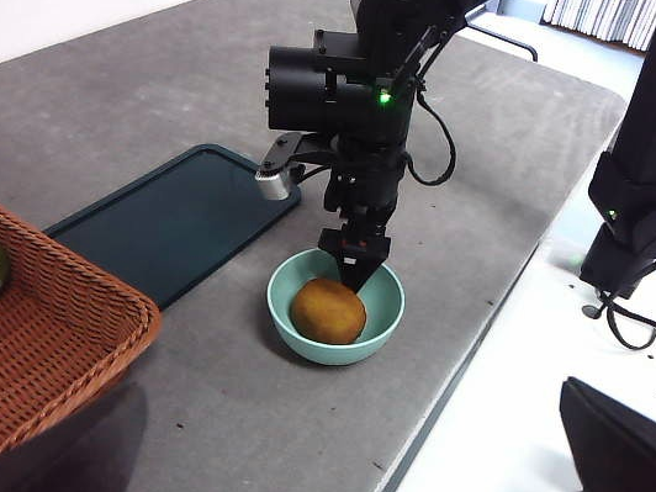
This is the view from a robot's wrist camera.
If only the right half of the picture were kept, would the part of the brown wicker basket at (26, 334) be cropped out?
Yes
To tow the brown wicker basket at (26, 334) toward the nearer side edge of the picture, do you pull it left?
Yes
